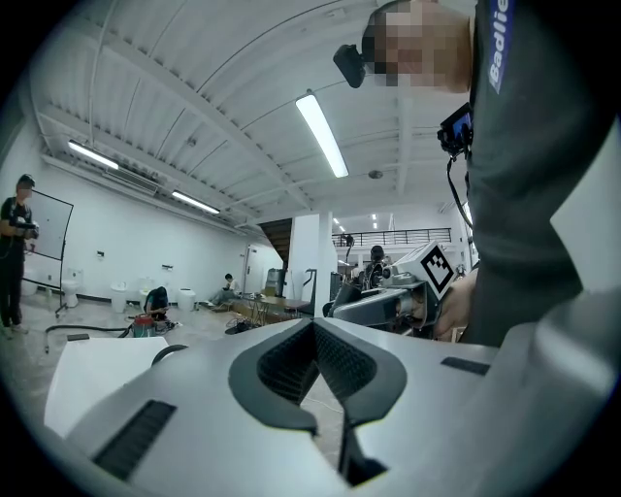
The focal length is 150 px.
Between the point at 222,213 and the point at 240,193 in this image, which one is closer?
the point at 240,193

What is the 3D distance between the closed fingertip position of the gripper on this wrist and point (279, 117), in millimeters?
2110

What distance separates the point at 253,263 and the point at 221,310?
1.868m

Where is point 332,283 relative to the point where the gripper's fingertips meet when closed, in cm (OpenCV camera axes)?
(53.1, 86.6, 359.6)

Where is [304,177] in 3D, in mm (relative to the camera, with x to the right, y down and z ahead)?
(-135, -1322, 2544)

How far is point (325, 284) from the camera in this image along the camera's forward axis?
2943 mm

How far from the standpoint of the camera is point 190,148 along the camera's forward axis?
166.7cm

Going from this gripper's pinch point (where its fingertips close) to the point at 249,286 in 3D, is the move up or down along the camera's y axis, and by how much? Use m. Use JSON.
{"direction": "down", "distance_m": 1.264}

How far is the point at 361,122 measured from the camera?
54.70 inches

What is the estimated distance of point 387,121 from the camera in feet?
4.276

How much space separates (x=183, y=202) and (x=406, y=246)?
954.0 cm

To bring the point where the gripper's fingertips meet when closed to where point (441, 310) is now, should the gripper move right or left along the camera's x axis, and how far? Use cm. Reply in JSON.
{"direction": "right", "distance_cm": 17.4}

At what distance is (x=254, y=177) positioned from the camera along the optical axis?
2.552 metres

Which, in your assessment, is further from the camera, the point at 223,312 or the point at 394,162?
the point at 223,312

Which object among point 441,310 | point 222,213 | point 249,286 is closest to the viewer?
point 441,310

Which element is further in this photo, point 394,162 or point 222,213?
point 222,213

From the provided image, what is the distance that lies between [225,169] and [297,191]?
1.454m

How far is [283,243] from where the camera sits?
15.130 ft

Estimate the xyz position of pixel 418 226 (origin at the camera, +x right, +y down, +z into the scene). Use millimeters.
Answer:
(5569, -1139, 6582)

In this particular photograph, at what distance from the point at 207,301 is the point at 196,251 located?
1585 millimetres

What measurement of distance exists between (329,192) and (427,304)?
3.162m

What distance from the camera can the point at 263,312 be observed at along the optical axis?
10.691 ft

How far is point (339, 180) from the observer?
257.7cm

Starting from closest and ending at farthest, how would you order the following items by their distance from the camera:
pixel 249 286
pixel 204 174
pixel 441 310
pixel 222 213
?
pixel 441 310
pixel 204 174
pixel 222 213
pixel 249 286

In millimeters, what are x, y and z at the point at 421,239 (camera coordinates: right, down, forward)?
(5887, -496, 6754)

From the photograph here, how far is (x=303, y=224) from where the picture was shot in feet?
12.855

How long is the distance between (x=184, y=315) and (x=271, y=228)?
3.309 metres
